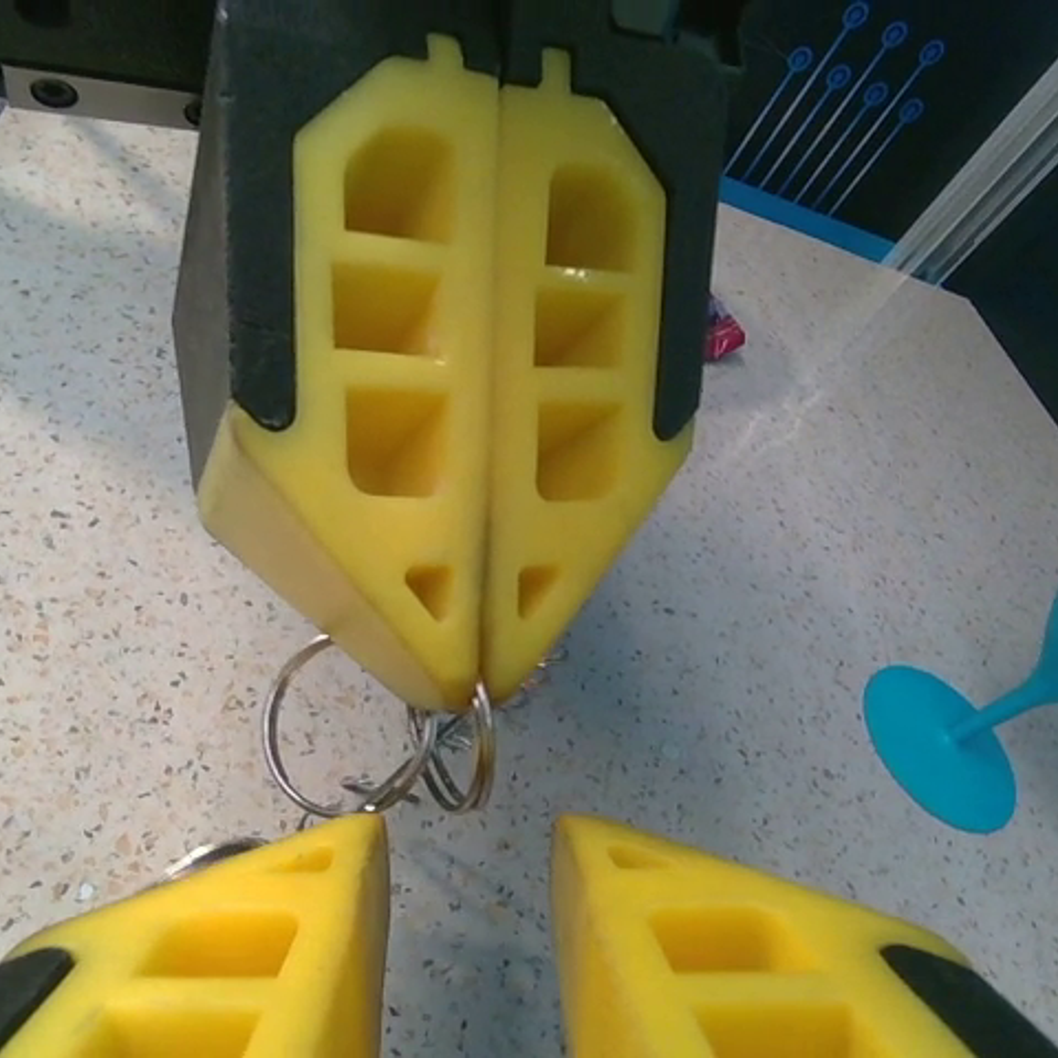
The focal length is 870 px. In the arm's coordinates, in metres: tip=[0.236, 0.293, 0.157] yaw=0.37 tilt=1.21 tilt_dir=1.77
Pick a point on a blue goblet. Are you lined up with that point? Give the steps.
Blue goblet: at (935, 743)
Going straight down, the gripper lands: below the image
Offset right in the image: about 0.271 m
Offset up in the image: about 0.133 m
Image right, in the arm's axes = (cos(yaw), sin(yaw)) = (cos(0.37), sin(0.37)) = (0.932, 0.362)
Image up, in the arm's axes = (-sin(yaw), cos(yaw)) = (-0.362, 0.932)
Move = offset right * image right + offset up * image up = 0.271 * (0.932, 0.362) + 0.133 * (-0.362, 0.932) = (0.204, 0.222) m
Goal = tip + move = (0.236, 0.293) + (0.204, 0.222) = (0.440, 0.515) m
Length of the move = sqrt(0.204^2 + 0.222^2) = 0.301 m
Lined up (within 0.02 m)? 0.301 >= 0.02, so no
